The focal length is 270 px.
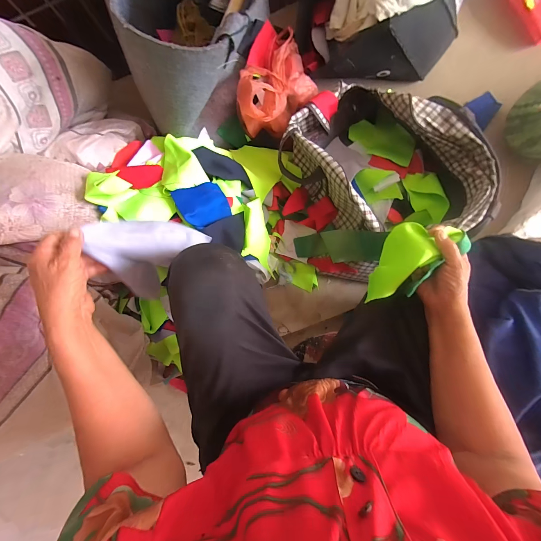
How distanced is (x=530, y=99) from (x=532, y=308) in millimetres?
483

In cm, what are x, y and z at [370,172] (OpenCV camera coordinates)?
(25.0, -24.5, 66.9)

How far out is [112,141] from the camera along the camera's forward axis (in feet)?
2.020

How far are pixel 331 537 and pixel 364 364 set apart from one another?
0.265m

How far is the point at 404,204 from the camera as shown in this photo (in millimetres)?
667

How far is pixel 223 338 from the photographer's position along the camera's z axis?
330mm

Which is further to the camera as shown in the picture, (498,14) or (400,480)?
(498,14)

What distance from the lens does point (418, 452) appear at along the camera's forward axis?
22.5 centimetres

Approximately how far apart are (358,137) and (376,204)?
230 millimetres

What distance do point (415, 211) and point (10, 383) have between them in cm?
87.6

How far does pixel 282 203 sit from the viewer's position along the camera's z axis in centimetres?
67.7

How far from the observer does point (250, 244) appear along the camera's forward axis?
24.12 inches

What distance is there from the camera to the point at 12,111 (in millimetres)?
488

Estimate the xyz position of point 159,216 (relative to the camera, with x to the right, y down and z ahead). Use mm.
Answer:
(-229, -111, 549)

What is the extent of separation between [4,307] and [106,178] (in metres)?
0.278

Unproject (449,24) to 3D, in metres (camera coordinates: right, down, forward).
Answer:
(0.416, -0.572, 0.621)

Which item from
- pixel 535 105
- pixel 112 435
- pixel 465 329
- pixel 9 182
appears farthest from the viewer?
pixel 535 105

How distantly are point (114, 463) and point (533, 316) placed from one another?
718 millimetres

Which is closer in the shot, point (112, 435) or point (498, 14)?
point (112, 435)

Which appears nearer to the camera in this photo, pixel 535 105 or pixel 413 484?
pixel 413 484

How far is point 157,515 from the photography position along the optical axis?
0.625 ft

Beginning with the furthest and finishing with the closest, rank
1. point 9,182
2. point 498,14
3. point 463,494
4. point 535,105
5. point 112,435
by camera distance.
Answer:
point 498,14 > point 535,105 > point 9,182 > point 112,435 > point 463,494

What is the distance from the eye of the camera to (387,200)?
2.220 ft
